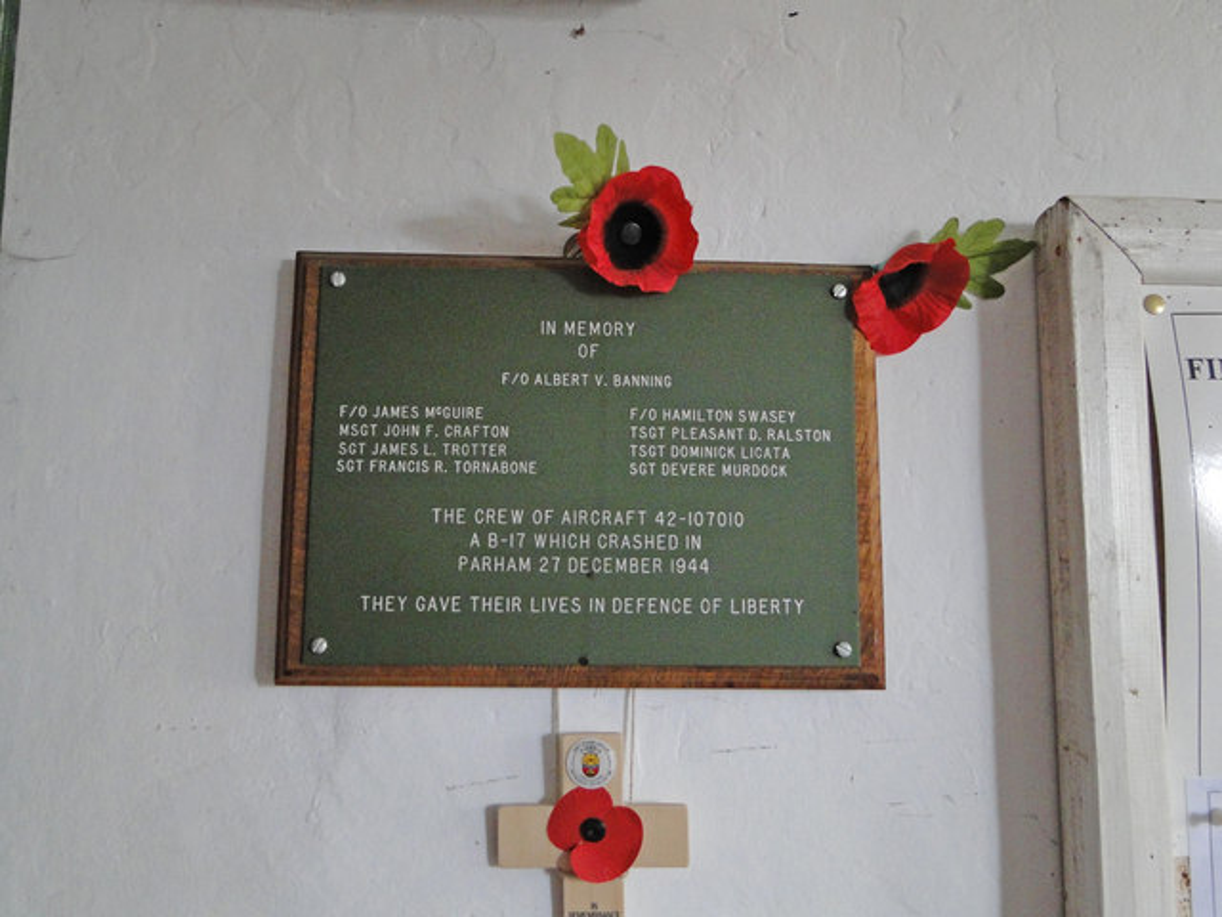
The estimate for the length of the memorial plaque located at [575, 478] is 0.271 m.
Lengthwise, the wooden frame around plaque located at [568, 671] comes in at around 0.272 m.
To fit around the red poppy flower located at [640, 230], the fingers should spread 0.055 m.
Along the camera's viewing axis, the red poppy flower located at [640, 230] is 0.556 m out.
